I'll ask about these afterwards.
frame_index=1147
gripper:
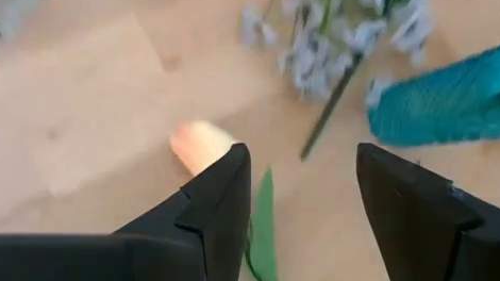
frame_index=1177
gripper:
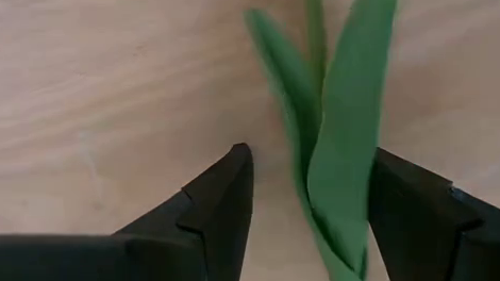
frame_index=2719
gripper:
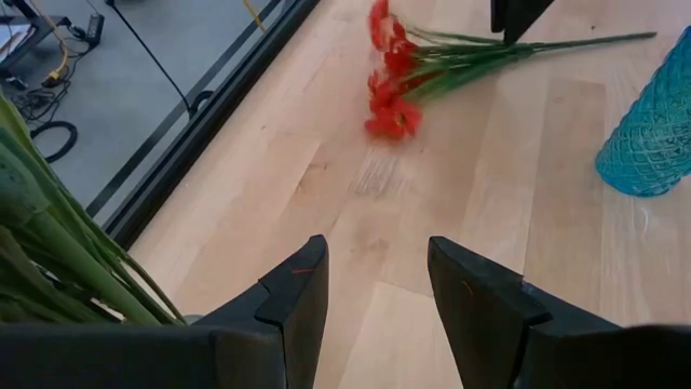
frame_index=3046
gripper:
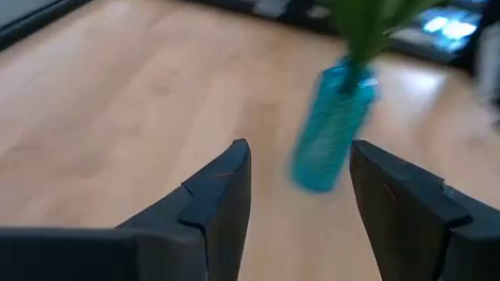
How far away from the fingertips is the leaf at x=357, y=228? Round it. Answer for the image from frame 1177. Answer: The leaf at x=357, y=228 is located 3 cm from the end effector's fingertips.
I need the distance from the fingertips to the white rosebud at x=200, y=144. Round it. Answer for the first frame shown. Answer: Straight-line range from the fingertips to the white rosebud at x=200, y=144: 14 cm.
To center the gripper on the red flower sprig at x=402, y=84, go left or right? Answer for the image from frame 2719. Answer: Compared with the jaws, the red flower sprig at x=402, y=84 is off to the right.
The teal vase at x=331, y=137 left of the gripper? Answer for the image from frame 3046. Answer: no
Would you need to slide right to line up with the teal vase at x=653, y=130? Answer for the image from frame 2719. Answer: yes
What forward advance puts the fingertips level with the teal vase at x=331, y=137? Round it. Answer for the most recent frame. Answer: Counting only the direction the gripper points, the teal vase at x=331, y=137 is ahead of the jaw tips by 19 cm.
